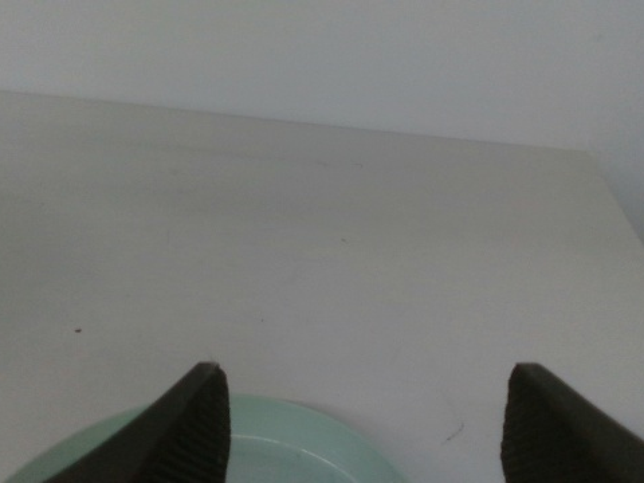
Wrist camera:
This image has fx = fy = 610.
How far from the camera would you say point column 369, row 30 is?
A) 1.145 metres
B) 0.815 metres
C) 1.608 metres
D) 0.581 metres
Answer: D
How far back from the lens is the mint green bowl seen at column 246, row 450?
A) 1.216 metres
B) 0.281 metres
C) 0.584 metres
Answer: B
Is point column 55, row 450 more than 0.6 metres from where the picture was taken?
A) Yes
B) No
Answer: B
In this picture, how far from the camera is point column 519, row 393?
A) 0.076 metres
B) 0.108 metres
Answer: B
